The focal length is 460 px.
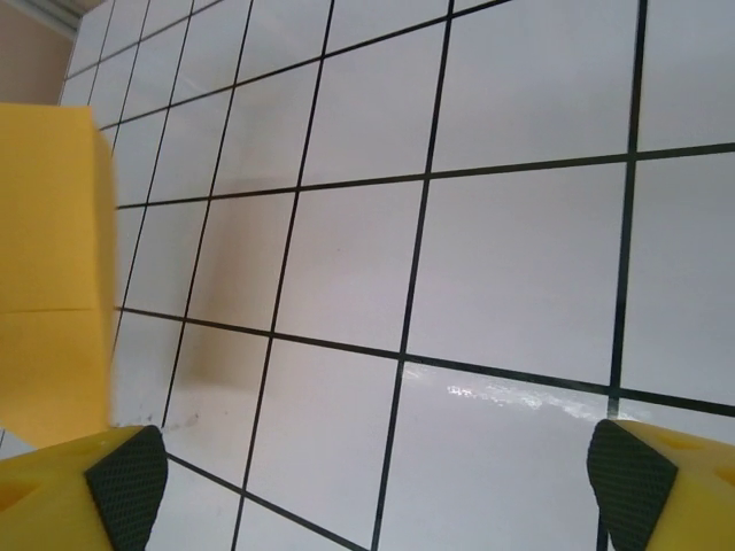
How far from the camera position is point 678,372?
0.170 meters

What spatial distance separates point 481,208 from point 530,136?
4.2cm

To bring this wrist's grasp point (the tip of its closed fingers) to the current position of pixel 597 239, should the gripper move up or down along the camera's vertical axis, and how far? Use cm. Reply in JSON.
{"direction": "up", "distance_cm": 5.2}

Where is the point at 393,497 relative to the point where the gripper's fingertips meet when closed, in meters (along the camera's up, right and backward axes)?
(-0.074, 0.011, -0.133)

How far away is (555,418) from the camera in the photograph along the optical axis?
0.628 feet

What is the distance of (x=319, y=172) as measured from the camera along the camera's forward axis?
0.302 metres

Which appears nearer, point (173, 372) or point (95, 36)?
point (173, 372)

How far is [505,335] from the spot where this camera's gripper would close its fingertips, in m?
0.133

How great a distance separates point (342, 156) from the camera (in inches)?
11.53

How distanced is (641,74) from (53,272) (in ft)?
0.936

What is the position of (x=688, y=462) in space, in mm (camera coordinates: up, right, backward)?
(-28, 50, -70)

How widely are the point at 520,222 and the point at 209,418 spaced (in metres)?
0.243

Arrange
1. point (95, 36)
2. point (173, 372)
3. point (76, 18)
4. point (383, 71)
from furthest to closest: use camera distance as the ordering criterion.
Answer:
point (76, 18), point (95, 36), point (173, 372), point (383, 71)

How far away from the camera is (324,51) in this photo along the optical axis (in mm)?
325

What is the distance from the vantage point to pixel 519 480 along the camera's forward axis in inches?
7.65

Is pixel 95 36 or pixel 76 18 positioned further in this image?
pixel 76 18

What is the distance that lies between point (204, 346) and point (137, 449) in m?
0.262

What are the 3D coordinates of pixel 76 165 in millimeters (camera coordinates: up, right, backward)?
(55, -139, -216)

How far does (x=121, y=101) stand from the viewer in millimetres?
509

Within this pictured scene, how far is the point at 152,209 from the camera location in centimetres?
41.8

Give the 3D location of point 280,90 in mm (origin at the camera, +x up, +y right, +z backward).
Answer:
(145, -66, -344)

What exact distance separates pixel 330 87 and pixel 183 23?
25.5 cm

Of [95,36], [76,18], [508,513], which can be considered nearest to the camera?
[508,513]

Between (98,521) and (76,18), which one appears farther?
(76,18)

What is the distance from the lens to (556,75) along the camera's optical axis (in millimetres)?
221

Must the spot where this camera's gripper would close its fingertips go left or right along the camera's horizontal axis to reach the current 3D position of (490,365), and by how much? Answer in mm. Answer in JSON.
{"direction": "right", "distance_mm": 56}

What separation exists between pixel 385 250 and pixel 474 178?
6.3 centimetres
